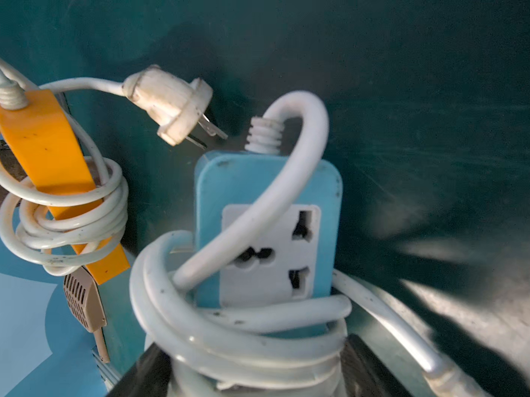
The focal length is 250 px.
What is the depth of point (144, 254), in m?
0.092
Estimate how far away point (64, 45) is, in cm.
21.7
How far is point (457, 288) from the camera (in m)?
0.094
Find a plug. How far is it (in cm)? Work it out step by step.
Position in the image: (175, 100)
Opposite edges: (158, 123), (206, 83)
Size in the image = √((206 - 158)² + (123 - 83)²) = 62 px
Actual size ≈ 2.9 cm
Distance from the camera = focal length × actual size / size in the image = 250 × 2.9 / 62 = 11.7 cm
